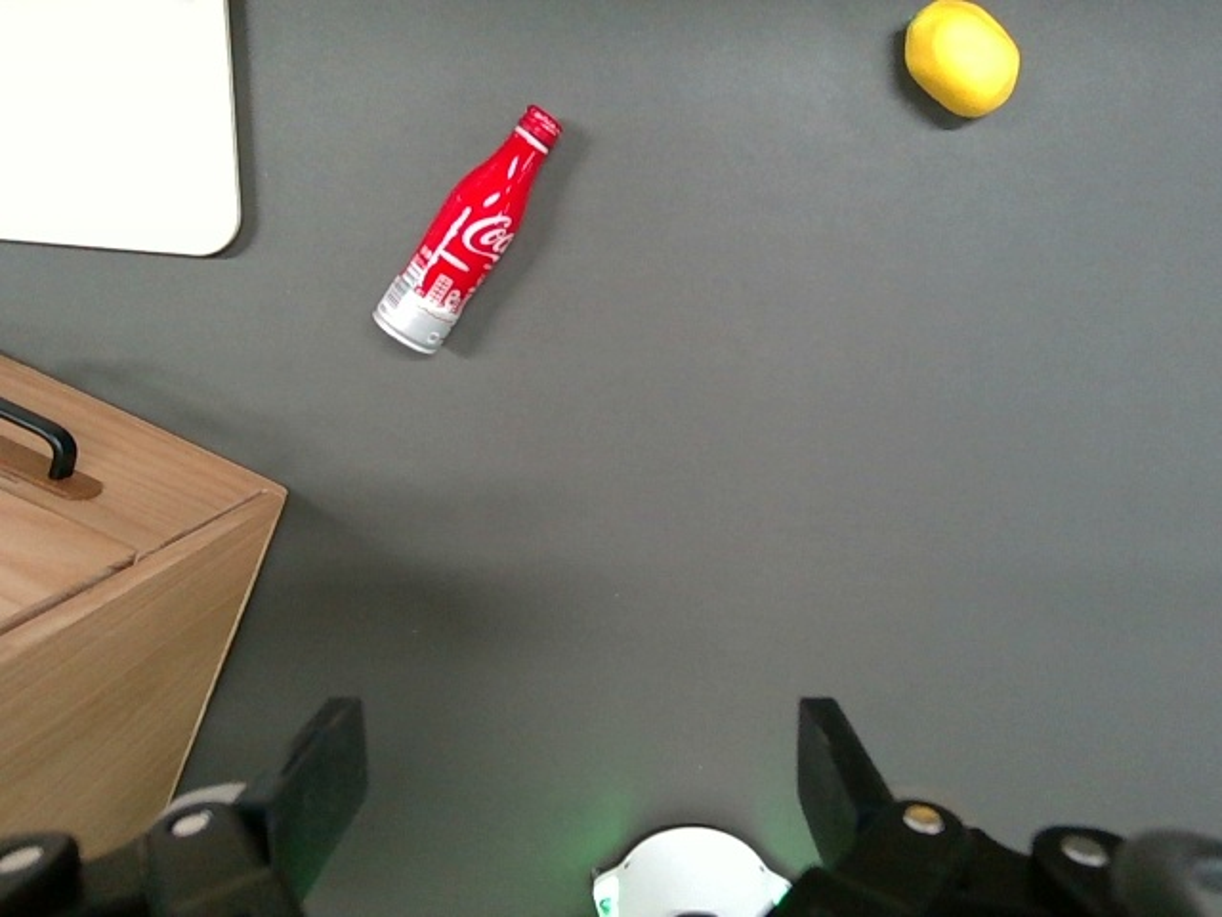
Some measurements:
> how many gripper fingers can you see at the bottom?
there are two gripper fingers.
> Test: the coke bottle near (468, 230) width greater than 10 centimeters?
No
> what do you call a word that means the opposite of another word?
it's called an antonym.
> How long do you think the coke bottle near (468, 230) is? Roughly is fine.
19 centimeters
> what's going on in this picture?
a gripper is over a grey surface with a red coca-cola bottle, a yellow lemon-like object, a wooden box with a black handle and part of a white panel.
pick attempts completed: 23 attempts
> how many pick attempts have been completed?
23 attempts
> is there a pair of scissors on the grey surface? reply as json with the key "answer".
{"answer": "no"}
